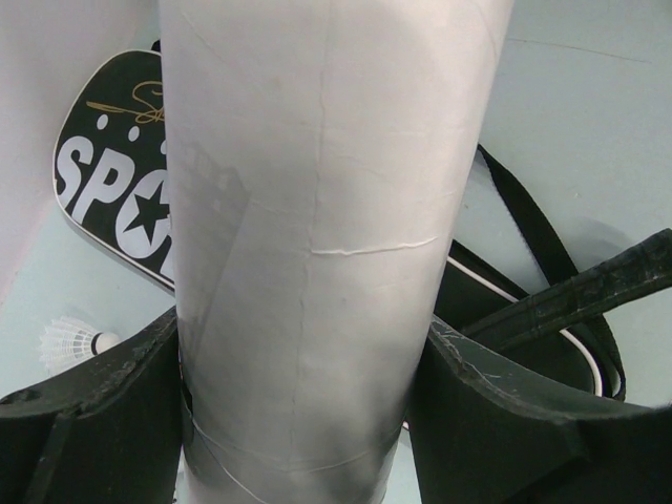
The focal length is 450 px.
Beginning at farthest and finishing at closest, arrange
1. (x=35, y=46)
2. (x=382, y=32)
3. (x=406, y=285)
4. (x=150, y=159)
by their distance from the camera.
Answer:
(x=35, y=46) → (x=150, y=159) → (x=406, y=285) → (x=382, y=32)

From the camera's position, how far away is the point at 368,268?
77mm

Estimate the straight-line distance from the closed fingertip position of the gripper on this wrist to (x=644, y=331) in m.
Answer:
0.235

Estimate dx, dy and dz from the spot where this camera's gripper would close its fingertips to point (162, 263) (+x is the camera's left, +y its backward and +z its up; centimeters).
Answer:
(17.1, -31.4, 0.6)

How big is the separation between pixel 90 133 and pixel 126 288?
0.231 m

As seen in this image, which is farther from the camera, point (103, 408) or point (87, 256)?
point (87, 256)

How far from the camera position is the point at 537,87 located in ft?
1.113

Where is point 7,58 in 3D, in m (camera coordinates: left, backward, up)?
(0.410, -0.535, 0.242)

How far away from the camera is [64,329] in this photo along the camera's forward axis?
1.541 ft

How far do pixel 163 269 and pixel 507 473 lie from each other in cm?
44.2

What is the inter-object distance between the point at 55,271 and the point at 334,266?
2.041 ft

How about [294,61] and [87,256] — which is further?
[87,256]

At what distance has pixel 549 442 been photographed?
5.7cm

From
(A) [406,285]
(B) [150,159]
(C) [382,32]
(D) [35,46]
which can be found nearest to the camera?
(C) [382,32]

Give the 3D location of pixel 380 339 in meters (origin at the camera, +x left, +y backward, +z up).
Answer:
(-0.008, -0.087, -0.017)

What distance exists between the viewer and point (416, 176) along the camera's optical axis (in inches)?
2.87

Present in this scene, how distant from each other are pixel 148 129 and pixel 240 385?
51.3cm

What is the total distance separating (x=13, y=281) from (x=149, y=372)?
68.5 centimetres

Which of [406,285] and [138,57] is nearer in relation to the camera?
[406,285]

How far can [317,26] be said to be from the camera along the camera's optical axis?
0.061m

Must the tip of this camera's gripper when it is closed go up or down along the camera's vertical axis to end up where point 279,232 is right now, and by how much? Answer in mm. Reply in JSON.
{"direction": "up", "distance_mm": 21}

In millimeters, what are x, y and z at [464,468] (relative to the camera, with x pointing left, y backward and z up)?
(-24, -86, -41)

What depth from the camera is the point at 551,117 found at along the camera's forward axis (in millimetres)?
329

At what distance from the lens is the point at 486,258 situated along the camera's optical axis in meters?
0.326

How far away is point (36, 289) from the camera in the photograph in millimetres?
586

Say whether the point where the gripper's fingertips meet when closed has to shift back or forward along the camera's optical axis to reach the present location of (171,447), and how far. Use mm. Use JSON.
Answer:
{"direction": "back", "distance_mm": 47}

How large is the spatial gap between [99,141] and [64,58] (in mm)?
134
